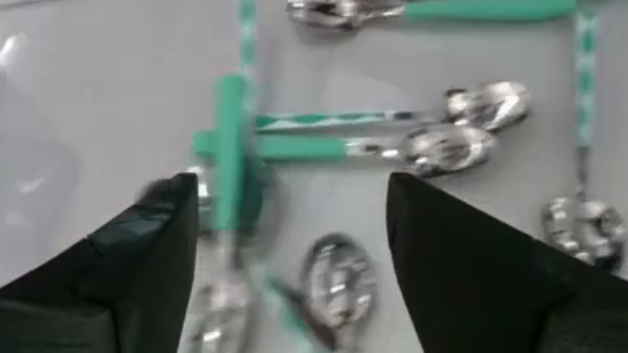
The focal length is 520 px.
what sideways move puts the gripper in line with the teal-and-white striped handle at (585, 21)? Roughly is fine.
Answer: About 21 centimetres right.
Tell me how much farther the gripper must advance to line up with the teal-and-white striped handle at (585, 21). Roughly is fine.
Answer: About 23 centimetres, forward only.
